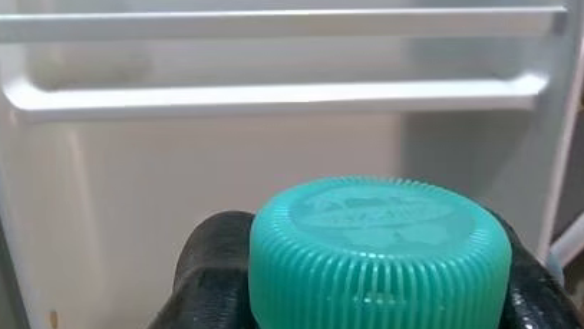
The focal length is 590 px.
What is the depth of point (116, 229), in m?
0.446
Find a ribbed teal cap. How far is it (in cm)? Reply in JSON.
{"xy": [380, 276], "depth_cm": 6.0}
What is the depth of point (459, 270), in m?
0.062
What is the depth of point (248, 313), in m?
0.069
